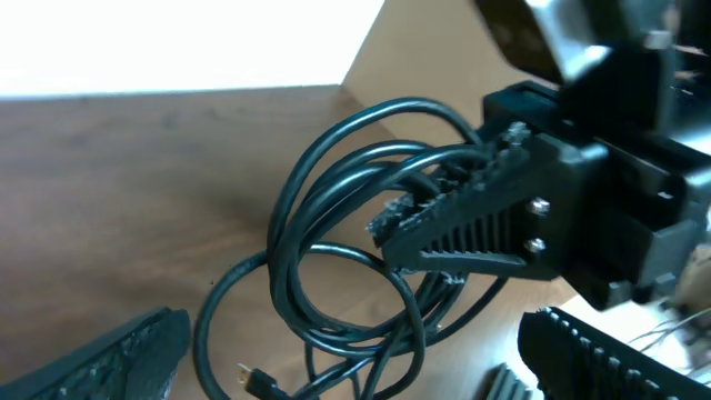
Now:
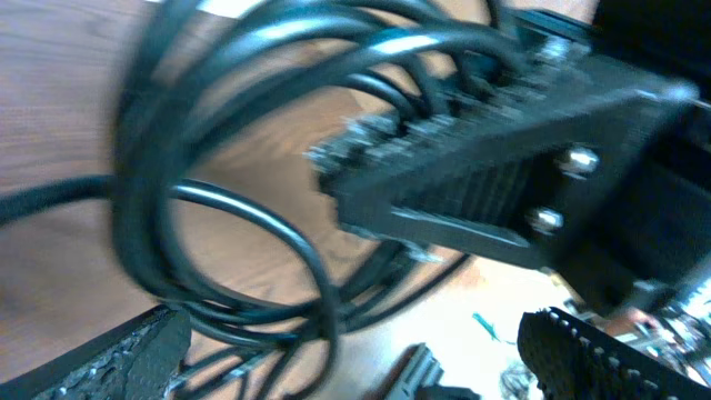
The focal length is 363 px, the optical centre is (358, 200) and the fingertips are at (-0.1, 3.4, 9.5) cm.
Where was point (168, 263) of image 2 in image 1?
[298, 305]
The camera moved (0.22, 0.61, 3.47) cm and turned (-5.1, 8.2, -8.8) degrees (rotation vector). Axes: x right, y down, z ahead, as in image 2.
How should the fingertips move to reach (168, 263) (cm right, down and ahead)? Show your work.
Match in image 1: (298, 305)
Lens distortion: small
Corrected for the turn = (298, 305) rotated by (5.1, -8.2, 8.8) degrees = (232, 260)
Parallax in x = 232 - 168 = 64 px
Pixels from centre = 232 - 358 = -126 px
Depth = (focal length · move right - pixels from centre · move ahead) / parallax = (363 · 0.22 - (-126) · 3.47) / 64 = (79.86 - (-437.22)) / 64 = 517.08 / 64 = 8.1 cm
Right of the camera = (x - centre x) · depth / focal length = (168 - 358) · 8.1 / 363 = -4.2 cm
Down from the camera = (y - centre y) · depth / focal length = (263 - 200) · 8.1 / 363 = 1.4 cm
Offset = (right, down, depth) - fingertips = (-4.2, 1.4, 8.1) - (-0.1, 3.4, 9.5) = (-4.1, -2.0, -1.4) cm
Would the fingertips close on that exact spot? no
